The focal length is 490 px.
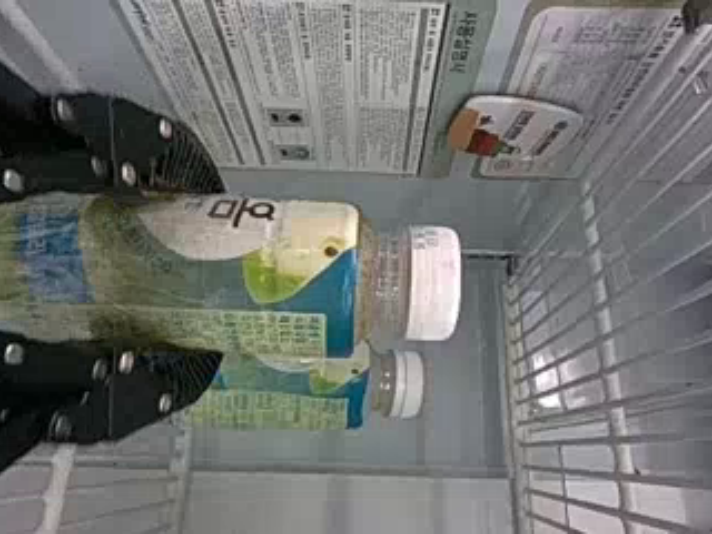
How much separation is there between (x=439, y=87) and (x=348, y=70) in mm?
47

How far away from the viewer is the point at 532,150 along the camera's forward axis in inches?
11.05

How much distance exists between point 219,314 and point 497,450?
342mm

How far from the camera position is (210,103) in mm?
267

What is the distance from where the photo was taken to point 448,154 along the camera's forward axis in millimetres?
298

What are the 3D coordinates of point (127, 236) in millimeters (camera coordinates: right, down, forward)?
(-69, -9, 149)

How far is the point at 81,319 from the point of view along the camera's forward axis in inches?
6.08

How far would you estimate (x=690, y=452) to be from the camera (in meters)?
0.395

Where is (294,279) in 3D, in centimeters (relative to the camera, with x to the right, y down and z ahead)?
(-1.8, 0.4, 14.2)

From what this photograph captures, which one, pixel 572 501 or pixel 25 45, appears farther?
pixel 572 501

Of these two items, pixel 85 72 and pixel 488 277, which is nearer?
pixel 85 72

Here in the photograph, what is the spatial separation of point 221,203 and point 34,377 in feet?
0.225

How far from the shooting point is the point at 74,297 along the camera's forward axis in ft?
0.494

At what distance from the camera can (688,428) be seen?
1.316ft

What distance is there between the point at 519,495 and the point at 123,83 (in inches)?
15.33

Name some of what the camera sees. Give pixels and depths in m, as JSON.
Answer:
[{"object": "white cap", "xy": [434, 281], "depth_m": 0.149}]

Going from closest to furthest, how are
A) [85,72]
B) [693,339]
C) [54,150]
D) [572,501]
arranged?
1. [54,150]
2. [693,339]
3. [85,72]
4. [572,501]

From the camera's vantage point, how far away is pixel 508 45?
0.217 metres
